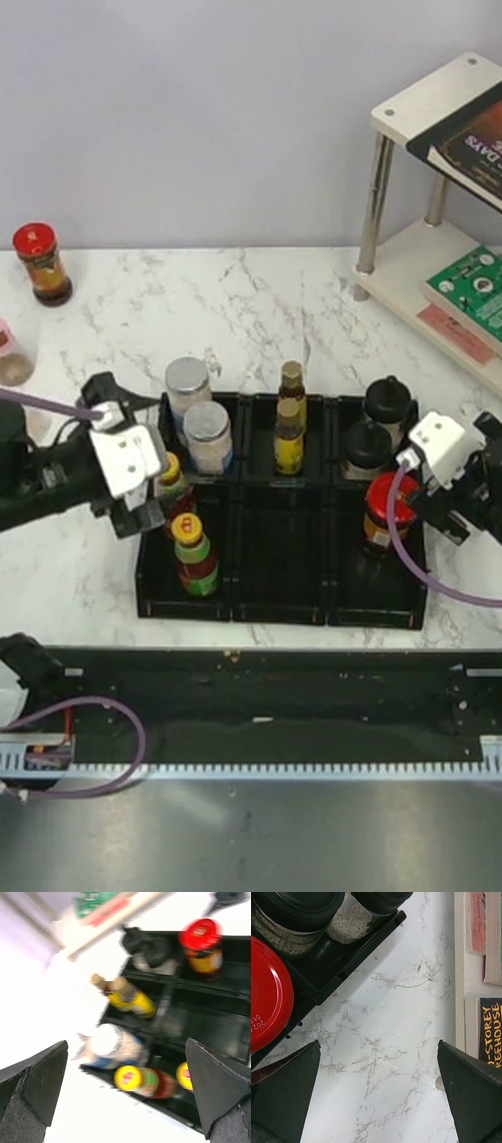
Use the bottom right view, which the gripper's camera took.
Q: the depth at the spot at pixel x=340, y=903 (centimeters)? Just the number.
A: 15.5
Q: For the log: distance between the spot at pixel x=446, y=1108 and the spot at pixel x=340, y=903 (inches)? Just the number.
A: 14.3
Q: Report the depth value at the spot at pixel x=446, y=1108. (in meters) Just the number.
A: 0.371
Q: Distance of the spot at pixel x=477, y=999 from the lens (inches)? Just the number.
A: 10.8
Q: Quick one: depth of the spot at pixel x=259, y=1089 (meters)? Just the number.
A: 0.077
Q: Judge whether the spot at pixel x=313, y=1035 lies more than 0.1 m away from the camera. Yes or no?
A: yes
